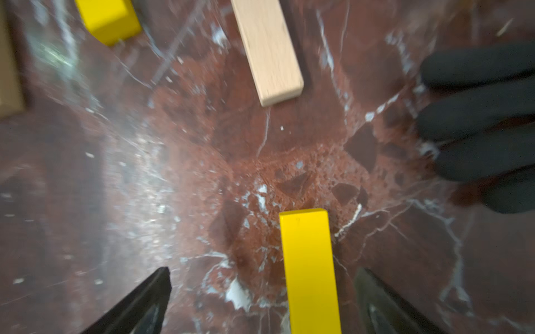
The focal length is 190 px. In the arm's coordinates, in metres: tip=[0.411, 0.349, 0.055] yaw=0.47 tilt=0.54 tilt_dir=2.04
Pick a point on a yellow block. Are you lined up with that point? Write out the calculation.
Yellow block: pixel (307, 260)
Going straight down, the gripper lands at: (262, 249)
Gap right in the picture ~ 0.026 m
Gap up in the picture ~ -0.001 m
Picture right, in the arm's axes = (cos(yaw), sin(yaw)) = (cos(0.47), sin(0.47)) = (0.892, 0.453)
Picture up, in the arm's axes = (-sin(yaw), cos(yaw)) = (-0.453, 0.892)
Move = gap right * picture right + gap up * picture up = 0.026 * (0.892, 0.453) + (-0.001) * (-0.453, 0.892) = (0.024, 0.011) m
Target = tip + move = (0.411, 0.349) + (0.024, 0.011) = (0.435, 0.360) m
Distance to move = sqrt(0.024**2 + 0.011**2) = 0.026 m
Lined up (within 0.02 m)? 0.026 >= 0.02, so no
